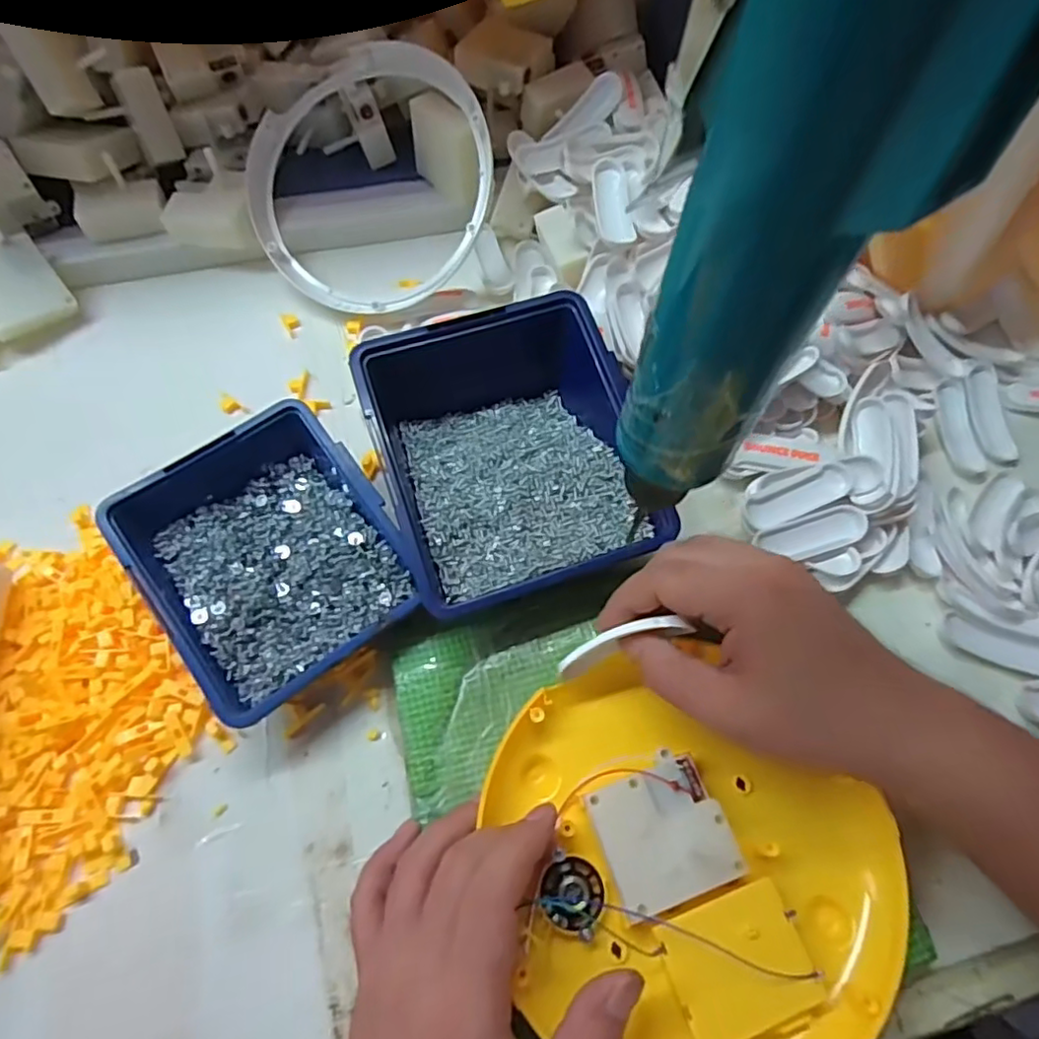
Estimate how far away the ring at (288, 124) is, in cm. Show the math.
Endpoints: (373, 41), (371, 316)
Physical size ~ 20.4 cm
Apparent size = sqrt((373 - 371)**2 + (316 - 41)**2) = 275 px
Focal length ~ 620 px
Depth = focal length * physical size / apparent size = 620 * 20.4 / 275 = 46.0 cm
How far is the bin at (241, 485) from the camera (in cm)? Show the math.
Endpoints: (199, 447), (335, 666)
Physical size ~ 14.1 cm
Apparent size = sqrt((335 - 199)**2 + (666 - 447)**2) = 258 px
Depth = focal length * physical size / apparent size = 620 * 14.1 / 258 = 33.9 cm
